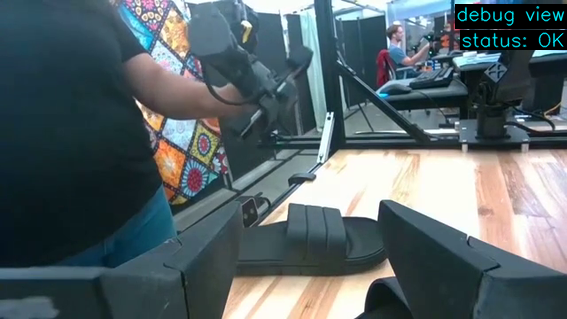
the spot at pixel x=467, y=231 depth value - 0.39 metres
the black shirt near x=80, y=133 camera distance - 0.40 metres
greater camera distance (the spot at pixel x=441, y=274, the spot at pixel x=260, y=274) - the spot at pixel x=260, y=274
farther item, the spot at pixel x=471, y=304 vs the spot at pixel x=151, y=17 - the spot at pixel x=151, y=17
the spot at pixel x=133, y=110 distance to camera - 0.50 metres
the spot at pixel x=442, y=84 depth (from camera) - 1.14 metres
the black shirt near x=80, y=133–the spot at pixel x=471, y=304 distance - 0.48 metres
